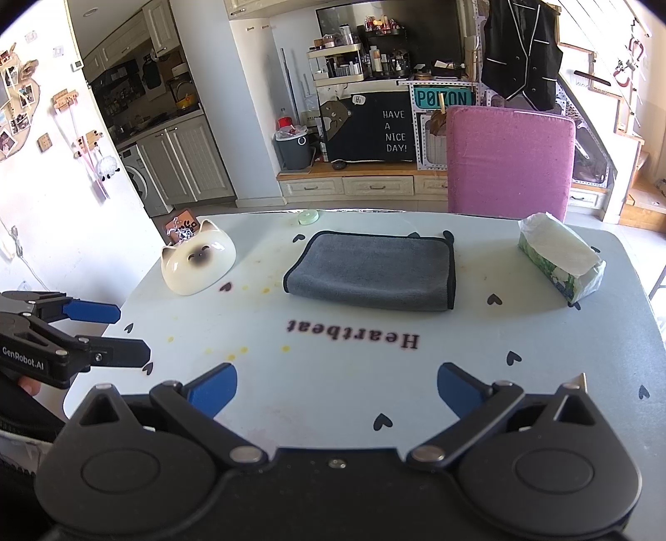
(1) How long is the gray towel in reality? I need it in cm.
Solution: Approximately 30.4 cm
(2) Estimate the true distance between the cat-shaped ceramic bowl seen at x=192, y=265 and the tissue pack seen at x=562, y=256. I need it in cm.
Solution: Approximately 70.8 cm
